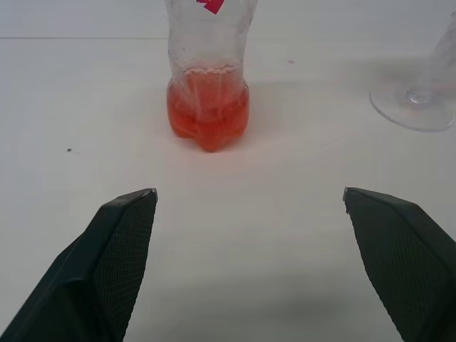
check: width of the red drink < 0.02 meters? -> no
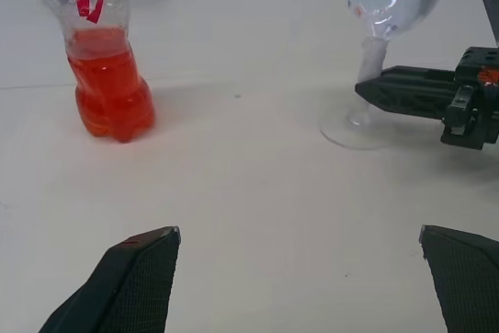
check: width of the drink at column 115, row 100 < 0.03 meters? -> no
